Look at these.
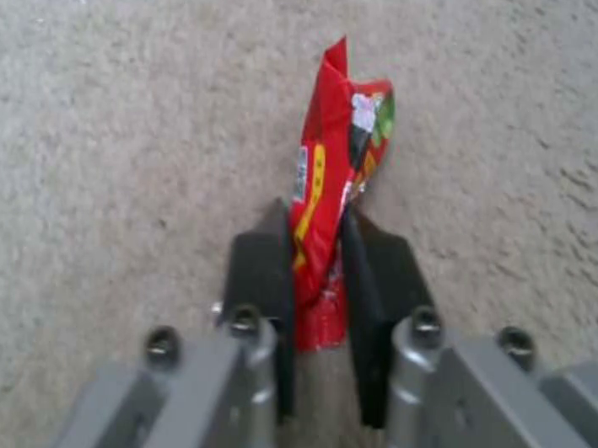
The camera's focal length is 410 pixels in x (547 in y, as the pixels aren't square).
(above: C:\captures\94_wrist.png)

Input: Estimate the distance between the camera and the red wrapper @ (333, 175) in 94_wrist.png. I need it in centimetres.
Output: 12.3 cm
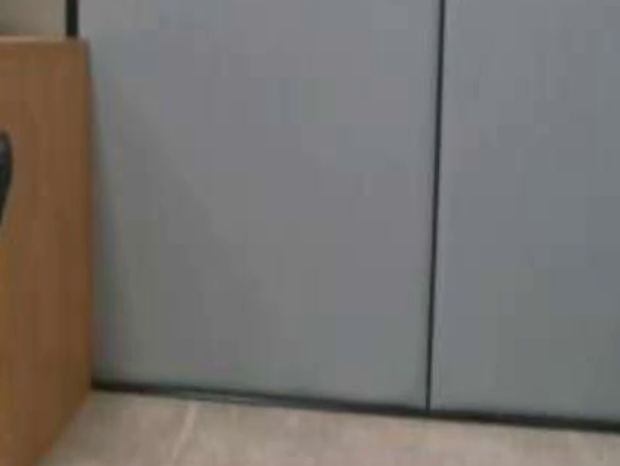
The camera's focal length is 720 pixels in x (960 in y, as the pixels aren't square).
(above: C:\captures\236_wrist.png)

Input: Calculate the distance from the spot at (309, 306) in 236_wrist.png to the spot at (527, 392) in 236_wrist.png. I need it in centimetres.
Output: 34.1 cm
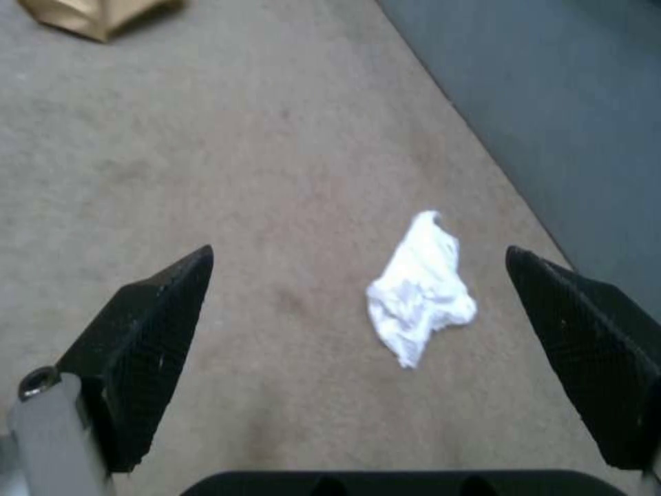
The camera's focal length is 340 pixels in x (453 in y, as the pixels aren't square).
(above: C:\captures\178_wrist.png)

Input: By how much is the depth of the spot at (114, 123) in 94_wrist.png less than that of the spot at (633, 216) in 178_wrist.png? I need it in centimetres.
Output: 12.2 cm
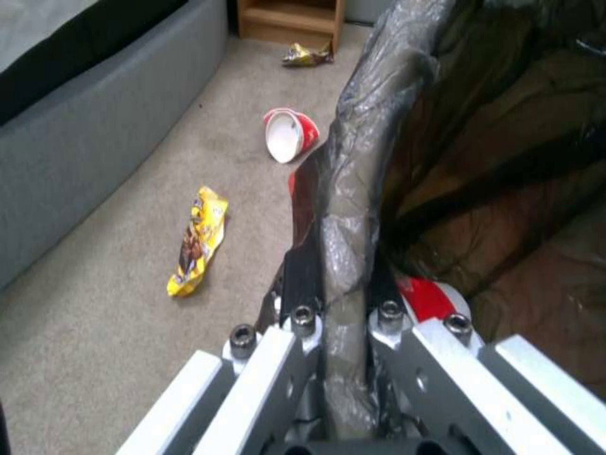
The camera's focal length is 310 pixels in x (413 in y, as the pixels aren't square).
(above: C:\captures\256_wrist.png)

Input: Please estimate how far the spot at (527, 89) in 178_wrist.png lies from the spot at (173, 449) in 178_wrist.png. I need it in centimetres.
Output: 40.8 cm
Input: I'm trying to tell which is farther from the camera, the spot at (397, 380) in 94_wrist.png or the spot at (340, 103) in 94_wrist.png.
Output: the spot at (340, 103) in 94_wrist.png
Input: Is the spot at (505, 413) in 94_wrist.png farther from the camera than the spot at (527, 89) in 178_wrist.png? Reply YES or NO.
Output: NO
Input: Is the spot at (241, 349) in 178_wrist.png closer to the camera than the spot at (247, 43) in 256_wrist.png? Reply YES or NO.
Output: YES
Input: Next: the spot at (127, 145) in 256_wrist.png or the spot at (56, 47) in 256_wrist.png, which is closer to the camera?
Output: the spot at (56, 47) in 256_wrist.png
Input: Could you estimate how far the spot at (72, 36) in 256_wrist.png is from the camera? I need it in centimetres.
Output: 53.2 cm
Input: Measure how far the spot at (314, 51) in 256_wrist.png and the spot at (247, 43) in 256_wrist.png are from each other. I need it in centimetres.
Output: 28.7 cm
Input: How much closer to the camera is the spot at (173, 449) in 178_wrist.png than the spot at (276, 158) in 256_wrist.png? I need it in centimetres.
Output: 61.7 cm
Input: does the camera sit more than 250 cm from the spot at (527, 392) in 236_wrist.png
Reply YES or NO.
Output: NO
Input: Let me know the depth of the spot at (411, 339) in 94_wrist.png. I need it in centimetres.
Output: 8.5 cm
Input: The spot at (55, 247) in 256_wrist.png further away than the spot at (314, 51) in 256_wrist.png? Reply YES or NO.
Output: NO
